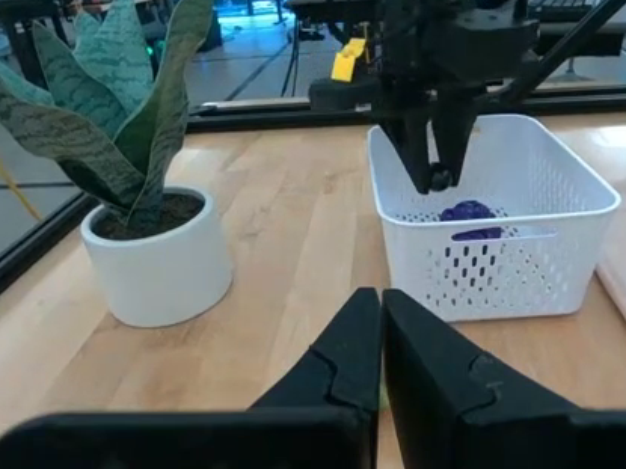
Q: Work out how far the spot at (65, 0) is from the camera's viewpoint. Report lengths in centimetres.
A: 359.5 cm
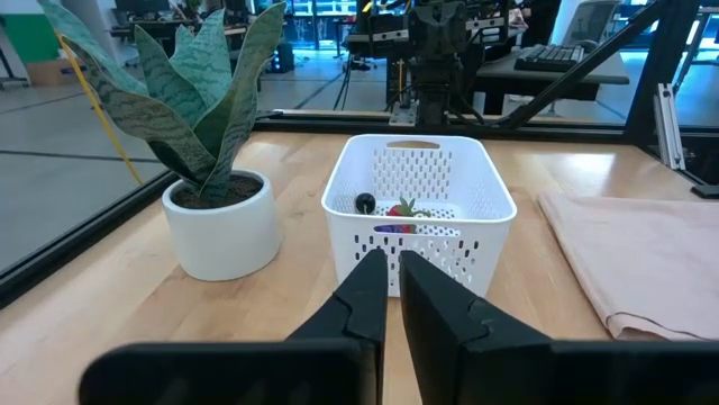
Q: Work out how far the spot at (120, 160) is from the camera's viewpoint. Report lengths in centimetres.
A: 283.9 cm
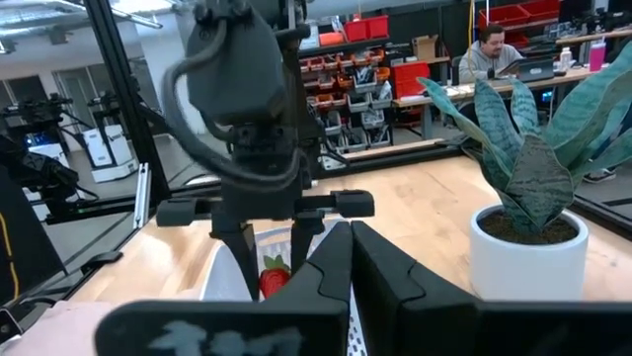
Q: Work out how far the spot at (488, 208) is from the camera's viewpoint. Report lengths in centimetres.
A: 34.8 cm
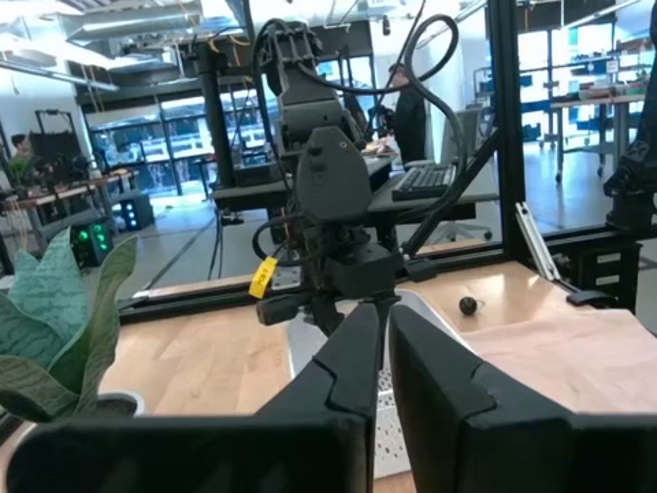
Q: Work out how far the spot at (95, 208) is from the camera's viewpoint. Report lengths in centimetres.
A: 453.9 cm
